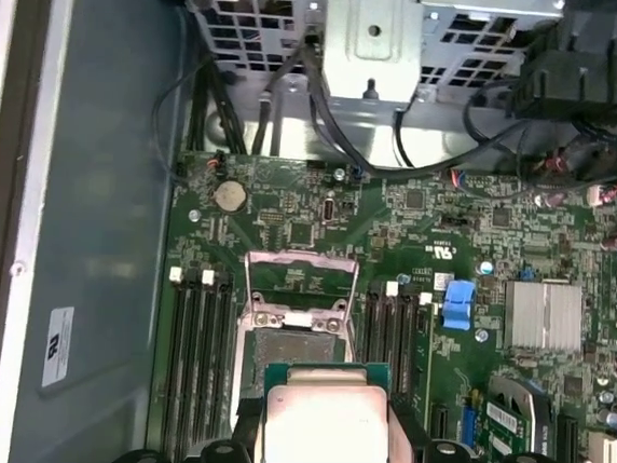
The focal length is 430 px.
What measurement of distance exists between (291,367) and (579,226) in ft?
0.78

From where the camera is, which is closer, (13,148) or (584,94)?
(13,148)

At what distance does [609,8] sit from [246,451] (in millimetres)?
262

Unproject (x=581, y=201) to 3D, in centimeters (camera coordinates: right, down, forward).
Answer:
(18.4, -2.0, 28.9)

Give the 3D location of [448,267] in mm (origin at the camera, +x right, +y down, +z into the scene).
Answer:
(92, 24, 283)

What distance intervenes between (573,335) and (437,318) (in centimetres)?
8.3

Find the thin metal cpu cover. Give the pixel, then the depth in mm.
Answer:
(301, 280), 281 mm

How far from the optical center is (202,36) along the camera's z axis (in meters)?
0.28

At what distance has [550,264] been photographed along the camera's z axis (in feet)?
0.93

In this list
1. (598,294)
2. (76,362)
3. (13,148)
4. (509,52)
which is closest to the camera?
(13,148)

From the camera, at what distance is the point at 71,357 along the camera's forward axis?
0.18 meters

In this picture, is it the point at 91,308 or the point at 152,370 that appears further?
the point at 152,370

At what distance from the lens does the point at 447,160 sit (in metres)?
0.28

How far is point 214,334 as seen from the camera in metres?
0.27

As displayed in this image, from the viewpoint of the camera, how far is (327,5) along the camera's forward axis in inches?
8.60

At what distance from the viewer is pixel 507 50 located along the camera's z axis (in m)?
0.25

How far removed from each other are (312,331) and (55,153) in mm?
178

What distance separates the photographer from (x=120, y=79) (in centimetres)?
20.4
